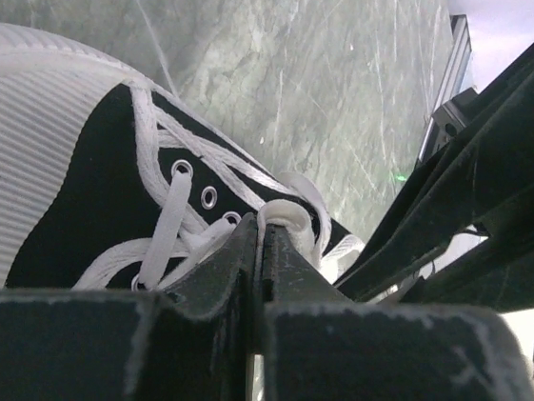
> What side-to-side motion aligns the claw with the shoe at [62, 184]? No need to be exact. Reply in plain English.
Taken left-right from the claw, the shoe at [62, 184] is located 55 millimeters left.
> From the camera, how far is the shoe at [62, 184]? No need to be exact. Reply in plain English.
Looking through the camera, the shoe at [62, 184] is about 113 millimeters away.
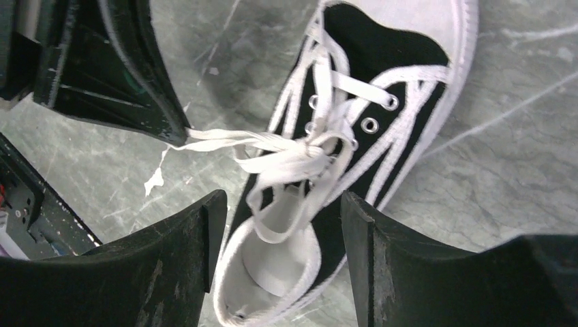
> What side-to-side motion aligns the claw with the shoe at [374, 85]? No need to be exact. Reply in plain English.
Taken left-right from the claw, the shoe at [374, 85] is located 48 millimeters right.
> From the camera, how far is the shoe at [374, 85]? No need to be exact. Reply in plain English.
Looking through the camera, the shoe at [374, 85] is about 156 millimeters away.
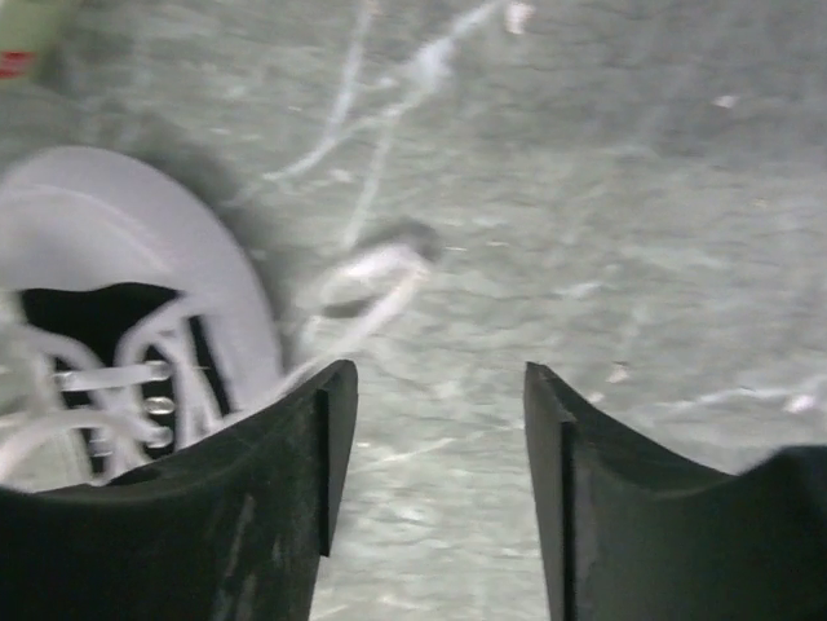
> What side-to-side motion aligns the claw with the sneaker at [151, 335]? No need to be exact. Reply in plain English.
Taken left-right from the claw, the sneaker at [151, 335] is located 114 millimeters left.
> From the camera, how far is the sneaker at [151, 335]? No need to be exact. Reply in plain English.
Looking through the camera, the sneaker at [151, 335] is about 215 millimeters away.
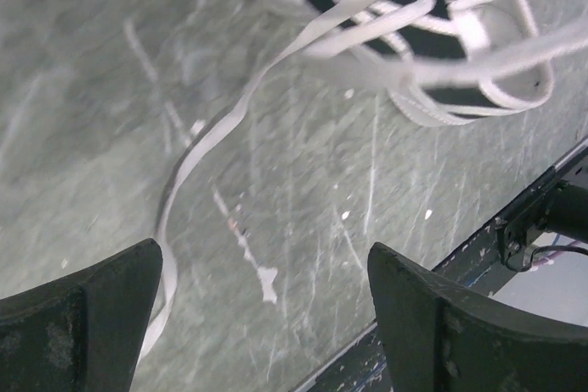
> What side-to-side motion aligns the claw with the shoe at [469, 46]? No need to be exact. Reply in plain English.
Taken left-right from the claw, the shoe at [469, 46] is located 112 millimeters right.
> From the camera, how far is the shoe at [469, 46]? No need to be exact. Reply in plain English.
Looking through the camera, the shoe at [469, 46] is about 203 millimeters away.
